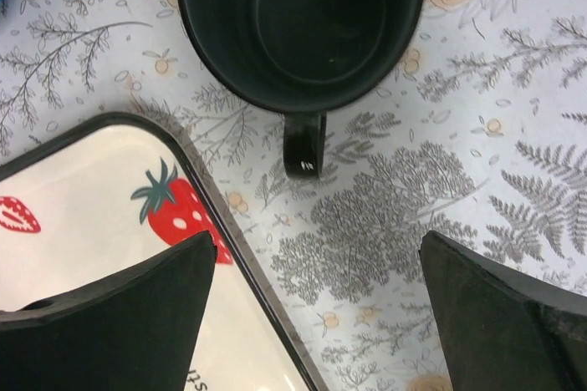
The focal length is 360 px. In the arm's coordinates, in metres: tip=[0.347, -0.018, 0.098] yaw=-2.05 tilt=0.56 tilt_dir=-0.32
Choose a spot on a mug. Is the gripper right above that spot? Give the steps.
Mug: pixel (298, 48)
Going straight down, the gripper lands at: (333, 176)
Offset right in the picture: about -0.020 m
Offset up in the picture: about 0.080 m
Picture right, in the arm's axes = (cos(yaw), sin(yaw)) = (cos(-2.05), sin(-2.05)) = (-0.461, -0.887)
Picture up, in the arm's axes = (-sin(yaw), cos(yaw)) = (0.887, -0.461)
Move = offset right * picture right + offset up * picture up = -0.020 * (-0.461, -0.887) + 0.080 * (0.887, -0.461) = (0.080, -0.019) m
New position = tip + move = (0.347, -0.018) + (0.080, -0.019) = (0.427, -0.037) m
Distance to move = sqrt(0.080^2 + (-0.019)^2) = 0.082 m
Lined up (within 0.02 m)? 0.082 >= 0.02, so no
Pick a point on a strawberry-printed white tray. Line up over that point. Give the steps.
Strawberry-printed white tray: pixel (102, 202)
Going straight down, the gripper lands at: (333, 176)
Offset right in the picture: about -0.167 m
Offset up in the picture: about -0.021 m
Picture right, in the arm's axes = (cos(yaw), sin(yaw)) = (cos(-2.05), sin(-2.05)) = (-0.461, -0.887)
Picture up, in the arm's axes = (-sin(yaw), cos(yaw)) = (0.887, -0.461)
Move = offset right * picture right + offset up * picture up = -0.167 * (-0.461, -0.887) + (-0.021) * (0.887, -0.461) = (0.058, 0.158) m
New position = tip + move = (0.347, -0.018) + (0.058, 0.158) = (0.405, 0.140) m
Distance to move = sqrt(0.058^2 + 0.158^2) = 0.168 m
Lined up to begin with (within 0.02 m)? 0.168 >= 0.02, so no
